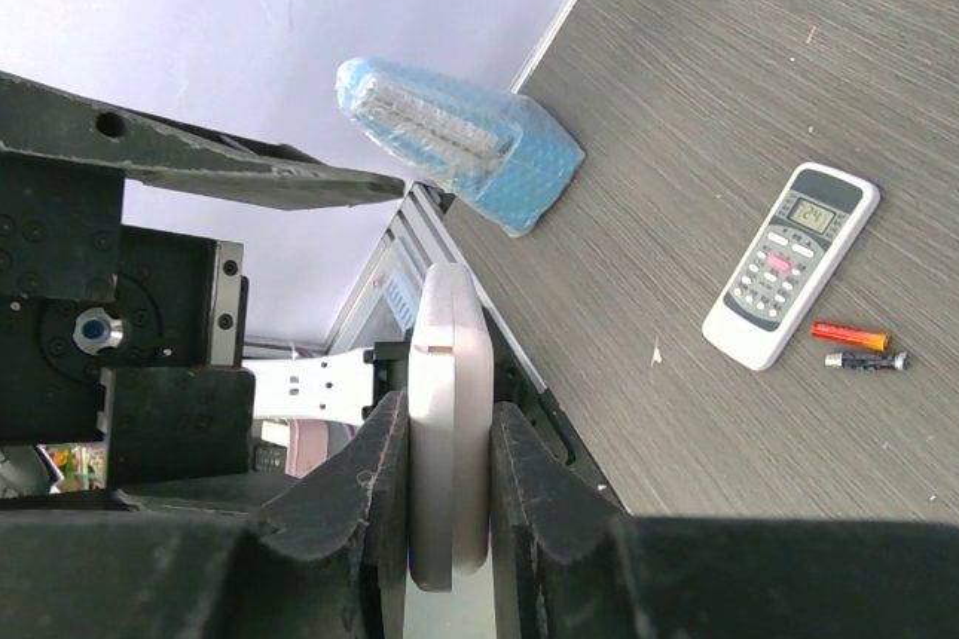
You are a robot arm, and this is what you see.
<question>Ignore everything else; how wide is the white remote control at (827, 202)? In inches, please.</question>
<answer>around 2.1 in</answer>
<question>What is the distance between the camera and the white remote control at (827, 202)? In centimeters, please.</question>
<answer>around 39.6 cm</answer>
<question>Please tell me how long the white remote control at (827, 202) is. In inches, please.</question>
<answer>around 5.2 in</answer>
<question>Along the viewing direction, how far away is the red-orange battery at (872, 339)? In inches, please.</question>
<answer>around 14.8 in</answer>
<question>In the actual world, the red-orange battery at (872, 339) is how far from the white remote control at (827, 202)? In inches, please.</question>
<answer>around 3.5 in</answer>
